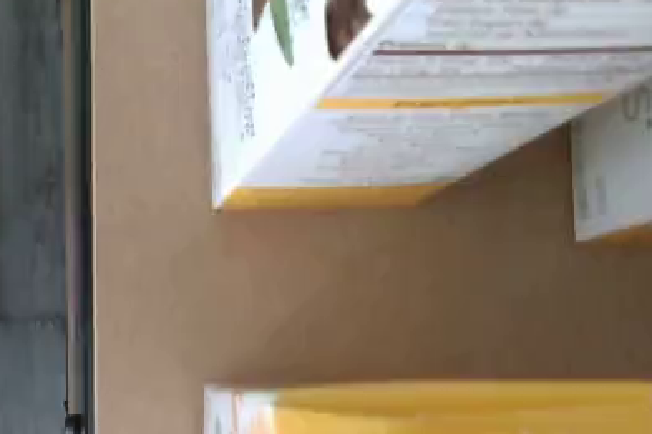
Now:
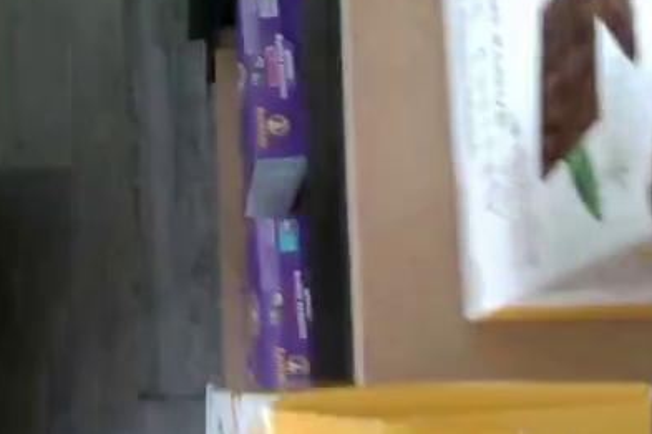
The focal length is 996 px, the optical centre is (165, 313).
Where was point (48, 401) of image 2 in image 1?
out of view
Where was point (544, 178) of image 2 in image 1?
[256, 26]
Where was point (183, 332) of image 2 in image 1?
[27, 251]
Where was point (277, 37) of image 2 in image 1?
out of view
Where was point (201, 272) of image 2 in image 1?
[47, 189]
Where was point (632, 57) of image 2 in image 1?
out of view
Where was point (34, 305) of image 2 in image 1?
out of view
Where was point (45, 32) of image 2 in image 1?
out of view
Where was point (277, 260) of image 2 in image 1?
hidden
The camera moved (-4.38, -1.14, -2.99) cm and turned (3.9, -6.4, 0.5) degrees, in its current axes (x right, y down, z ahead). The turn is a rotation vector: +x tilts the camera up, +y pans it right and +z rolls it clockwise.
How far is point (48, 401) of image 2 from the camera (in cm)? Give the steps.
Same point in image 1: out of view, so can't triangulate
Depth ≈ 100.7 cm
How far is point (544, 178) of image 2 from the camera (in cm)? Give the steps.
Same point in image 1: (256, 26)
Lens distortion: small
Without the rotation = (256, 26) rotated by (-3.9, 6.4, -0.5) degrees = (365, 93)
Disparity in x = 365 - 544 = -179 px
Pixels from centre = 365 - 165 = 200 px
Depth = (focal length · move right - pixels from centre · move ahead) / disparity = (996 · (-4.38) - 200 · (-2.99)) / (-179) = (-4362.48 - (-598)) / (-179) = -3764.48 / (-179) = 21.0 cm
